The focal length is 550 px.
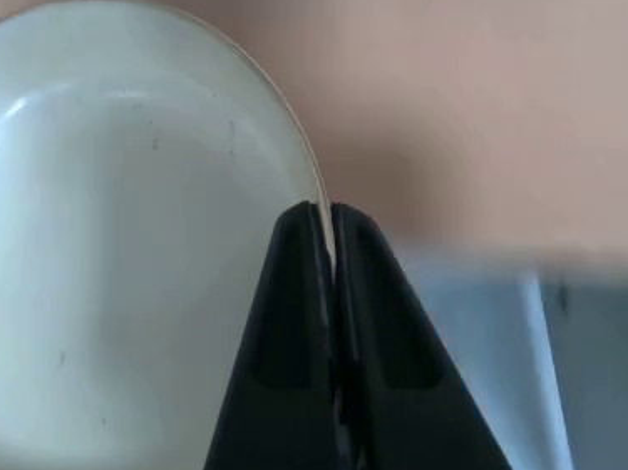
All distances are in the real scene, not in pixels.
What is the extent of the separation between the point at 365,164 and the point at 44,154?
0.104 metres

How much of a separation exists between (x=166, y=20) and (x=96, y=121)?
0.134 ft

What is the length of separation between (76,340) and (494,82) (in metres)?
0.156

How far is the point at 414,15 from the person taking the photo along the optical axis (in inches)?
7.64

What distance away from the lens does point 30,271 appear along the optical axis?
0.166 metres

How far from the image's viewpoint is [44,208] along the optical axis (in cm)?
16.8

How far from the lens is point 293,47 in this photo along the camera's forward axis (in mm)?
199

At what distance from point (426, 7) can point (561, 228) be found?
0.088m

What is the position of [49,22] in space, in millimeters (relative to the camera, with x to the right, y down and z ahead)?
(-76, -61, 154)

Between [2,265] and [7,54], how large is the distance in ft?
0.212

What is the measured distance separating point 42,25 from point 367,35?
0.106 metres

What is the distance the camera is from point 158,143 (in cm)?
16.2

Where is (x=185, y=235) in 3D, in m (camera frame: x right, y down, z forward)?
(-0.037, 0.000, 0.158)

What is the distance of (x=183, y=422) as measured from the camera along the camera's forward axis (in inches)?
5.98

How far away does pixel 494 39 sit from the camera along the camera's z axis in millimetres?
188

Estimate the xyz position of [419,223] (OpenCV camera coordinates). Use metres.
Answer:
(0.034, -0.004, 0.181)

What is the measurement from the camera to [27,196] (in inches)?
6.65

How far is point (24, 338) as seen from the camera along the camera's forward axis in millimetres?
163
